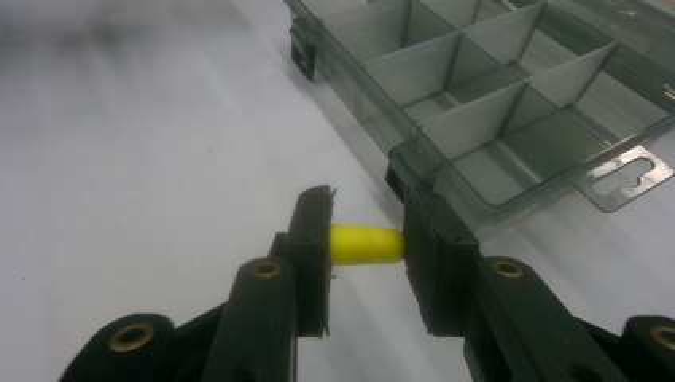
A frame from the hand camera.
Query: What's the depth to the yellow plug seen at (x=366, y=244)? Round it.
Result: 9 cm.
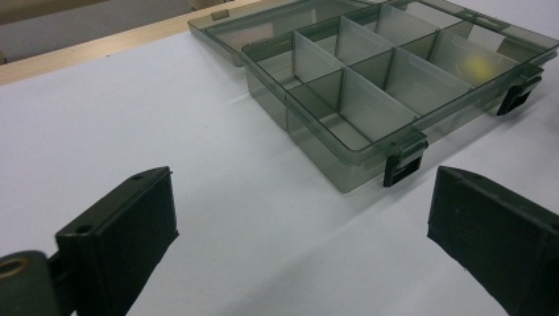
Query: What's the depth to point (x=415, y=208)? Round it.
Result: 17 cm.
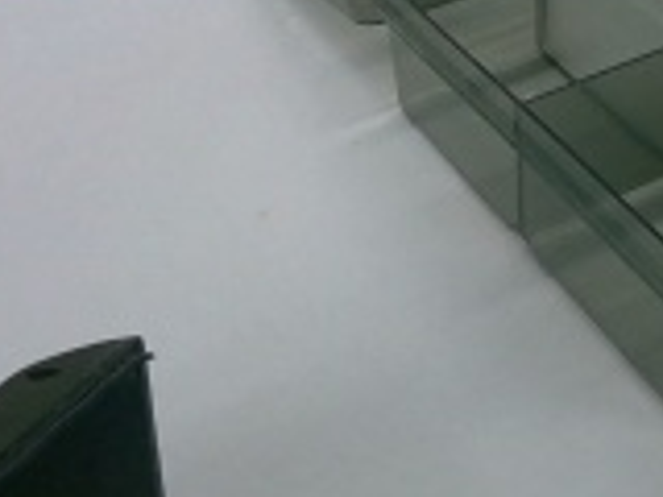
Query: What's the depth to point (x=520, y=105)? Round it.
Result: 18 cm.
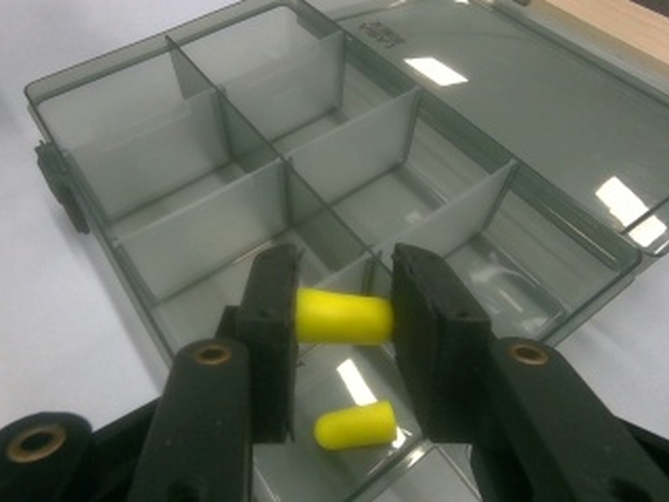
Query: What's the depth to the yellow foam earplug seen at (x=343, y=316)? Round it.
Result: 10 cm.
